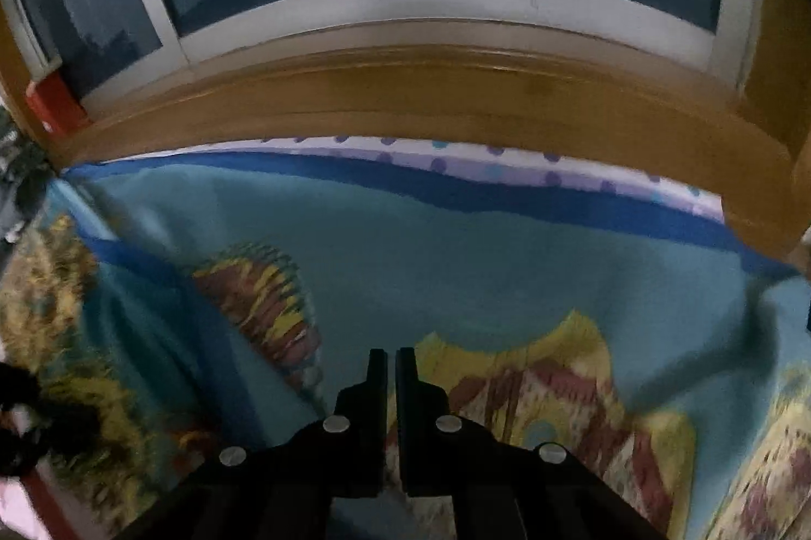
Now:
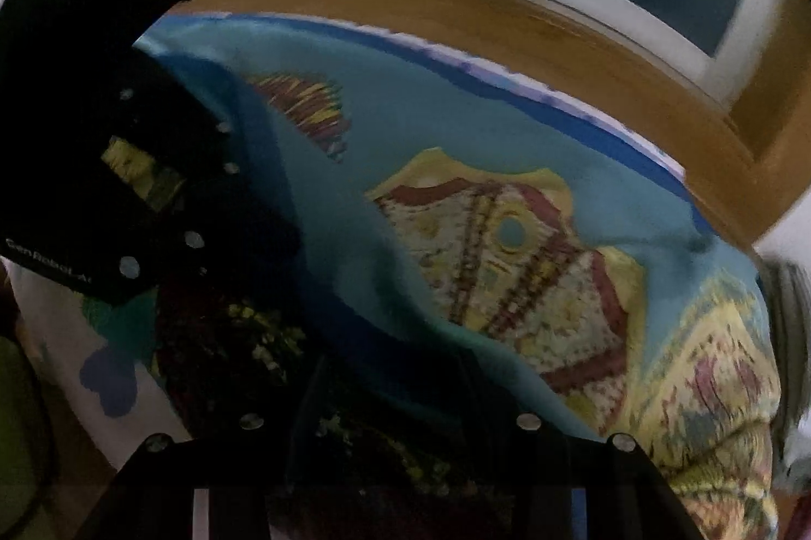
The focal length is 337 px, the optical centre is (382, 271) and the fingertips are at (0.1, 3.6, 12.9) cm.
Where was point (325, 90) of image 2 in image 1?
[280, 276]
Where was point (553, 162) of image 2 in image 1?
[578, 293]
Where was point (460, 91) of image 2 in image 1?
[442, 213]
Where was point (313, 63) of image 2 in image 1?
[261, 224]
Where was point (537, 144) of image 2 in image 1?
[553, 268]
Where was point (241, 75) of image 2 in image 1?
[188, 265]
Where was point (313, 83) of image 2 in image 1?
[265, 266]
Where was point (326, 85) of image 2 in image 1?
[280, 266]
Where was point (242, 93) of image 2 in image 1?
[196, 308]
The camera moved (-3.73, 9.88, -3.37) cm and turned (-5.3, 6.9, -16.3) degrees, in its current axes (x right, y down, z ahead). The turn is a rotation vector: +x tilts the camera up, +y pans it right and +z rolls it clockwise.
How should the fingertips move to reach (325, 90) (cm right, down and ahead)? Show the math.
Match in image 1: (280, 276)
Lens distortion: too large to triangulate
Depth by eye: about 21.0 cm
Right of the camera: about -4.0 cm
Down from the camera: about -12.8 cm
From the fingertips = (right, down, depth) - fingertips = (-4.0, -12.8, 21.0) - (0.1, 3.6, 12.9) = (-4.1, -16.4, 8.1) cm
Between the fingers? no
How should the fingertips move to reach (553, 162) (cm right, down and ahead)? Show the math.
Match in image 1: (578, 293)
Lens distortion: too large to triangulate
Depth by eye: about 18.6 cm
Right of the camera: about 10.9 cm
Down from the camera: about -6.9 cm
From the fingertips = (right, down, depth) - fingertips = (10.9, -6.9, 18.6) - (0.1, 3.6, 12.9) = (10.8, -10.5, 5.7) cm
Between the fingers? no
